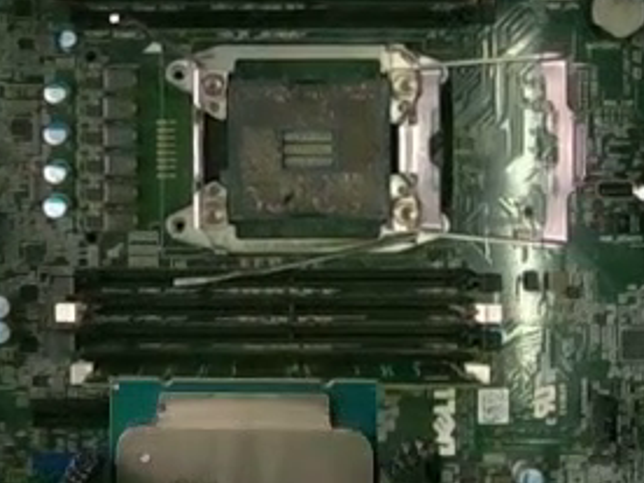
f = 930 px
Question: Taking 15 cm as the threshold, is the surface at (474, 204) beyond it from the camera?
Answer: Yes

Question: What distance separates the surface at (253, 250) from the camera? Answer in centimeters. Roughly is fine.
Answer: Its depth is about 34 cm.

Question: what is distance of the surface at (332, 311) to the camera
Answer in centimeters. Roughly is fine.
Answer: 35 cm.

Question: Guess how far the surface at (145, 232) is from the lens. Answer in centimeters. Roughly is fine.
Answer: 34 cm from the camera.

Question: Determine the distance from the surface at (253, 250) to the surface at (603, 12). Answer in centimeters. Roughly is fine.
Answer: The distance is about 15 cm.

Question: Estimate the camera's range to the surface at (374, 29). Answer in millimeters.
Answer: The depth is 339 mm.

